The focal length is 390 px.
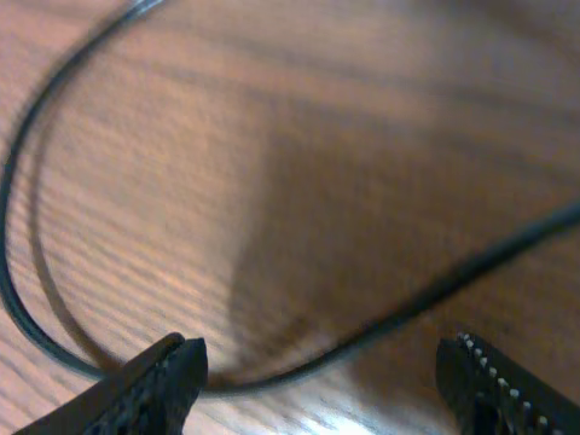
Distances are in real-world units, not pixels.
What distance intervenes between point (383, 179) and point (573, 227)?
50mm

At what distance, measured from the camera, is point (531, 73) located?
99mm

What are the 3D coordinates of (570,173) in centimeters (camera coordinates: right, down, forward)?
(7.2, -1.1, 9.5)

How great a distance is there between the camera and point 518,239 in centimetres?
9.7

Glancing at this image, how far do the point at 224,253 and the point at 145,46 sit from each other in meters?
0.078

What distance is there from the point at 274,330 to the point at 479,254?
0.203 ft

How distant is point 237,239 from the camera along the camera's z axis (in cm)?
12.3

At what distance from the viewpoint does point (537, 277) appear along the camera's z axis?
0.095 m

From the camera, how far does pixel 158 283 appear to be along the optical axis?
0.429 feet

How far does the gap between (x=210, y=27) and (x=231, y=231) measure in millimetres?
68

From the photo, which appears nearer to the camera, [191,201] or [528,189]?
[528,189]

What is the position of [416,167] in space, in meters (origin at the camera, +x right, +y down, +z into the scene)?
(0.035, -0.014, 0.107)

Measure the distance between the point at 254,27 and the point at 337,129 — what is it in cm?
4.5

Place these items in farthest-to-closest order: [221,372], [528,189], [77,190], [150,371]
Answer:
1. [77,190]
2. [221,372]
3. [528,189]
4. [150,371]

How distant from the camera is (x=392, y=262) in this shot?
0.353 ft

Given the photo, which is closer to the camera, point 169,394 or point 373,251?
point 169,394

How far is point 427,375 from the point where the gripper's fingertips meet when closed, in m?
0.032

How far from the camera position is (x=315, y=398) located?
4.39 inches

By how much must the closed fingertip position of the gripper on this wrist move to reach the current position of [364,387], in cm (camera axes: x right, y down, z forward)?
(1.4, 1.3, 1.2)

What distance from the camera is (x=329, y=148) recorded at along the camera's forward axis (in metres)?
0.116

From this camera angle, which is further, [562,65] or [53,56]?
[53,56]

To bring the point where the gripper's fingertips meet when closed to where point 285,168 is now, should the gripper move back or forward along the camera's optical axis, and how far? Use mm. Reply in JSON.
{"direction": "forward", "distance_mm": 25}

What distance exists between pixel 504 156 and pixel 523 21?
0.038 meters

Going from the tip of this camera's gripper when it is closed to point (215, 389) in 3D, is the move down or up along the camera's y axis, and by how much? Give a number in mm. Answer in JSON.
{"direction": "down", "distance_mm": 19}

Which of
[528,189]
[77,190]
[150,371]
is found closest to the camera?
[150,371]

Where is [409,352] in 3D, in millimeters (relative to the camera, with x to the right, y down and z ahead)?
(32, 37, 104)

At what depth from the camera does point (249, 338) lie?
119 millimetres
